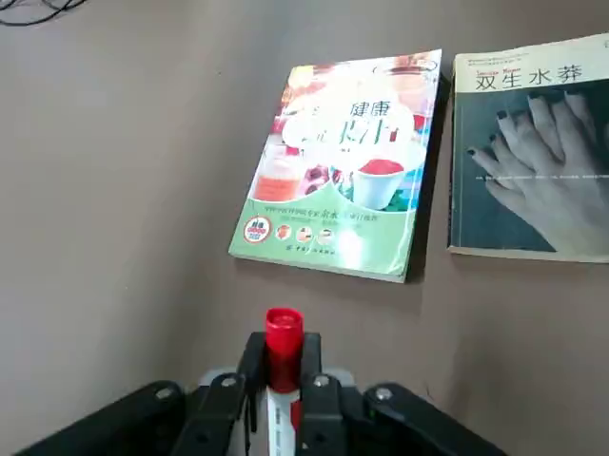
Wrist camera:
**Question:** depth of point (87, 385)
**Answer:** 36.5 centimetres

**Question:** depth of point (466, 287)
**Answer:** 29.0 centimetres

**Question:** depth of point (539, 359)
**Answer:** 25.6 centimetres

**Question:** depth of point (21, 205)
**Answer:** 51.7 centimetres

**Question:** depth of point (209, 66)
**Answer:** 50.8 centimetres

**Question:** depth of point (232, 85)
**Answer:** 47.6 centimetres

